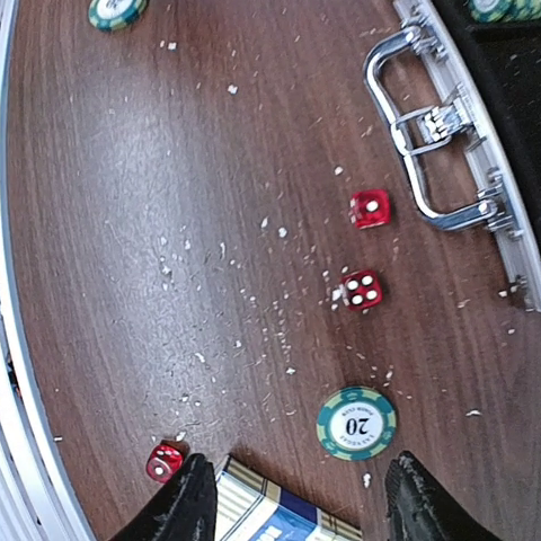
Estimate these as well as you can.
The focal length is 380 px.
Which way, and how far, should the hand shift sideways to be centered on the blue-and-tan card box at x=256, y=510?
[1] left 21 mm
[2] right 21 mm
1
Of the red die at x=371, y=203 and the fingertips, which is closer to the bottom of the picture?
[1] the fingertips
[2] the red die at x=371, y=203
1
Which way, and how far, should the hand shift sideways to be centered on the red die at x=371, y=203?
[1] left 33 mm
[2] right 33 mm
2
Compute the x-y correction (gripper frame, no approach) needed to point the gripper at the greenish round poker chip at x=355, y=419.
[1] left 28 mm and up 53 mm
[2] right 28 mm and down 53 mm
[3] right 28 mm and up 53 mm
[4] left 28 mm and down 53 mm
2
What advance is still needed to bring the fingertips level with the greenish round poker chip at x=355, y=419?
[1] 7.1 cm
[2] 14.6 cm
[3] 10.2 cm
1
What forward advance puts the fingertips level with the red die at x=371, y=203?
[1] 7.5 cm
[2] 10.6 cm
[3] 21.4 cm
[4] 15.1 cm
2
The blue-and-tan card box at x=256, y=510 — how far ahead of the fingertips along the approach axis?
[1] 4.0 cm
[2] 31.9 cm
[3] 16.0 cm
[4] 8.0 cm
1
